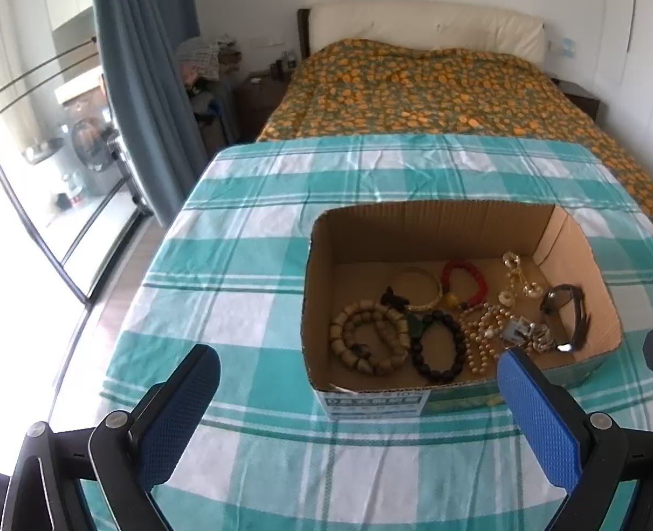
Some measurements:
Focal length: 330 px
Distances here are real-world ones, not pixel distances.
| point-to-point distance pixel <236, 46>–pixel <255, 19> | 0.26 m |
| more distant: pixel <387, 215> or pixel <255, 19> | pixel <255, 19> |
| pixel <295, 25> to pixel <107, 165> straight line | 1.62 m |
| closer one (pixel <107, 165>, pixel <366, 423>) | pixel <366, 423> |
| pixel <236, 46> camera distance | 2.03 m |
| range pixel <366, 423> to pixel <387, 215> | 0.22 m |
